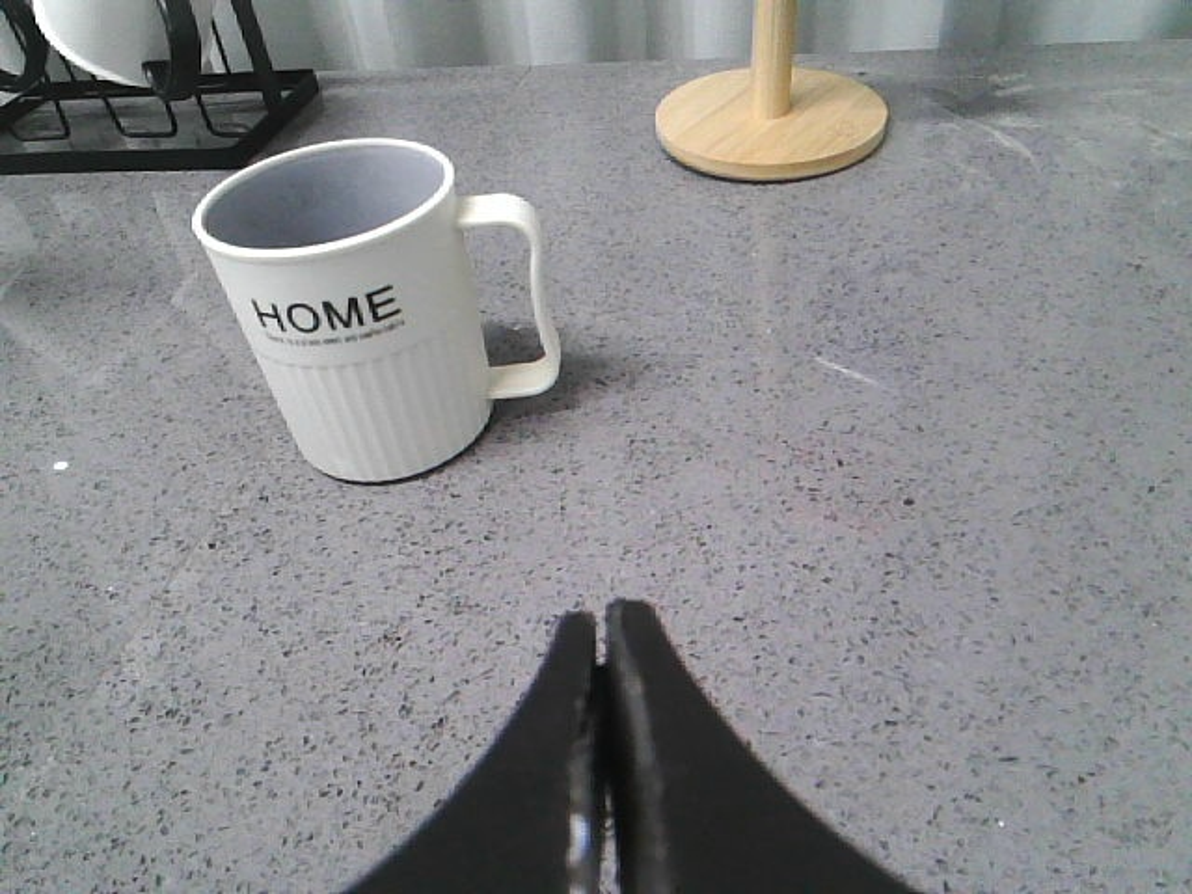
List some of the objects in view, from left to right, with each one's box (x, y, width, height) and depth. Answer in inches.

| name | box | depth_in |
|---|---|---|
| black dish rack | [0, 0, 318, 173] | 25.1 |
| white mug | [192, 138, 369, 344] | 10.7 |
| wooden paper towel holder | [656, 0, 232, 181] | 20.0 |

